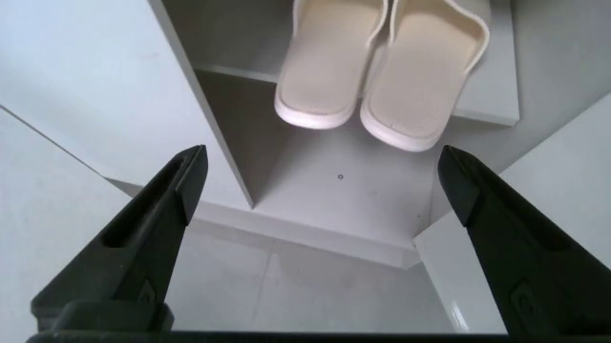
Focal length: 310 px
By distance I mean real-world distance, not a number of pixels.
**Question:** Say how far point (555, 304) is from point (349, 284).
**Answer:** 0.587 m

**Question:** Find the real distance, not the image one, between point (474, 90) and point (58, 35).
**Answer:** 0.369 m

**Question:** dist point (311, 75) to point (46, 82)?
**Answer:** 0.263 m

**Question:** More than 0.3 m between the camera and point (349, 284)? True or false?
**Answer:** True

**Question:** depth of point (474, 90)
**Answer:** 0.307 m

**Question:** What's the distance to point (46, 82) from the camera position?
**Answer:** 0.303 m

